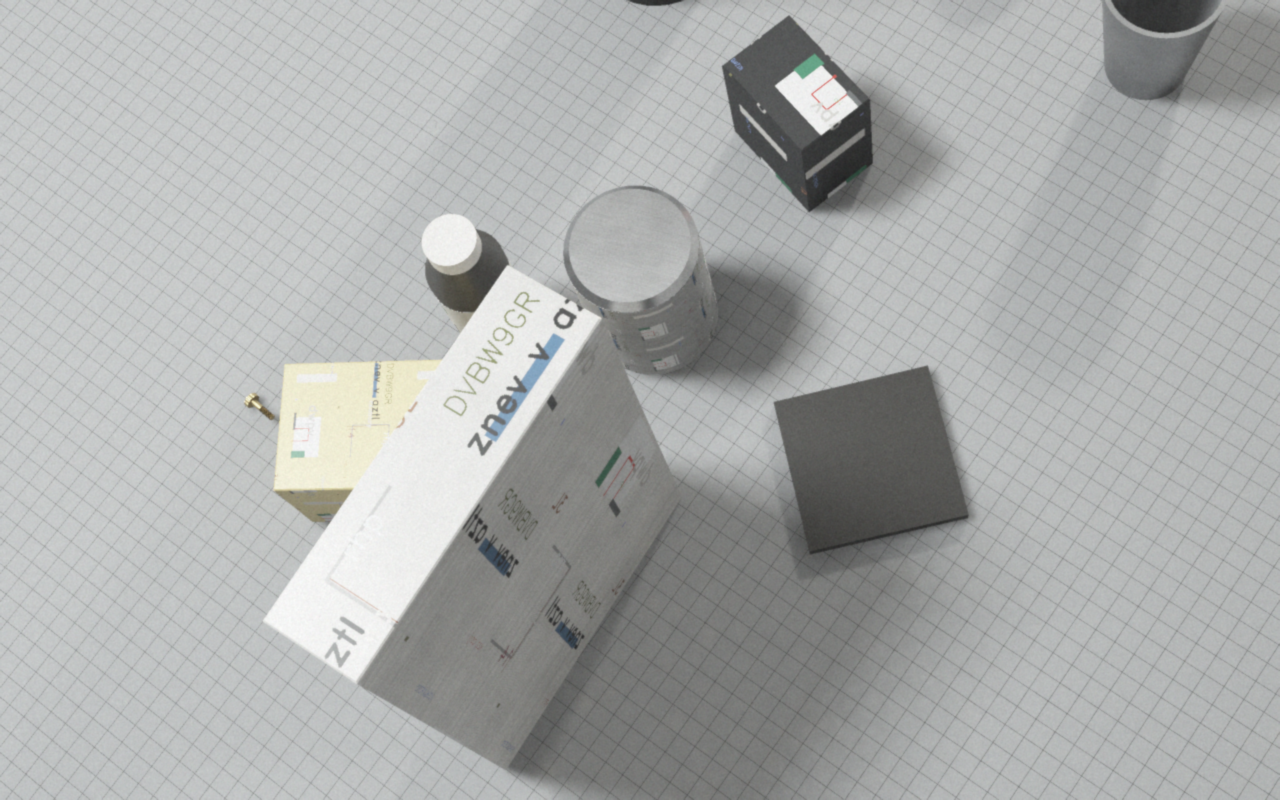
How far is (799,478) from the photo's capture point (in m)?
1.02

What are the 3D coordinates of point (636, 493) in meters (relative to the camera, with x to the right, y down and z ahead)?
(-0.002, 0.049, 0.946)

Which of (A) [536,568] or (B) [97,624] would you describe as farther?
(B) [97,624]

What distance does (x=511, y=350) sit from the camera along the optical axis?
765 mm

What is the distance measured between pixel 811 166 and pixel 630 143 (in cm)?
13.6

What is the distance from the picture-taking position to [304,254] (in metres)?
1.12

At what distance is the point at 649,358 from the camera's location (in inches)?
40.44

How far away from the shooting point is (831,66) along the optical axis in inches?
39.90

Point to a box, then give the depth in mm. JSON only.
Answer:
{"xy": [799, 113], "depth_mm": 1007}

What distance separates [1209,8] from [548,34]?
39.9 cm

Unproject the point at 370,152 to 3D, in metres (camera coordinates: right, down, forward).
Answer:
(-0.169, -0.155, 1.133)

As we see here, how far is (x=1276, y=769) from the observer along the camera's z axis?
941mm

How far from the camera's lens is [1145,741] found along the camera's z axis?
954 millimetres

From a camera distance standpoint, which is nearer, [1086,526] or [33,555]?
[1086,526]

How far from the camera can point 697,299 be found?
39.05 inches

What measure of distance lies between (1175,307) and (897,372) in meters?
0.16

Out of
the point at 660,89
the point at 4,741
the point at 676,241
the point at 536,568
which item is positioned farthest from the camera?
the point at 660,89

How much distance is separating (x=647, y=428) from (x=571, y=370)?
0.480 feet
